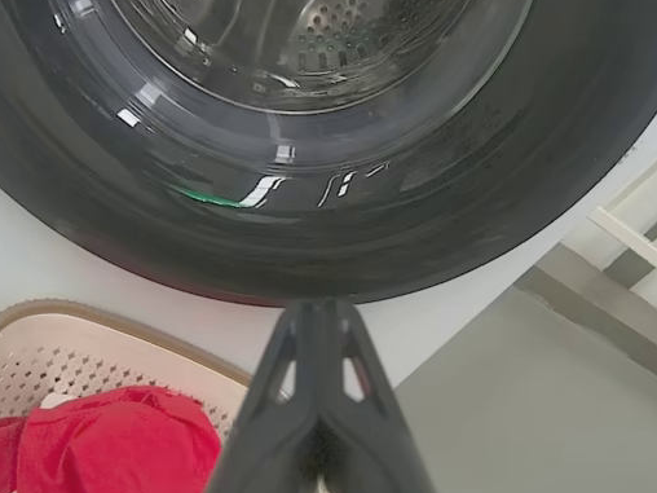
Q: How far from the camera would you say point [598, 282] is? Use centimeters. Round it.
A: 182cm.
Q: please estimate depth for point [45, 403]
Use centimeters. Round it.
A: 56cm.
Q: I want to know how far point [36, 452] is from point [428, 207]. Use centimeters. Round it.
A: 36cm.
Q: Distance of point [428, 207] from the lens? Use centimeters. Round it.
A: 46cm.
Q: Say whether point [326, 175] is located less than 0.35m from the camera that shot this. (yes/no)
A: No.
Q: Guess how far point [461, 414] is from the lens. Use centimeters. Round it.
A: 107cm.
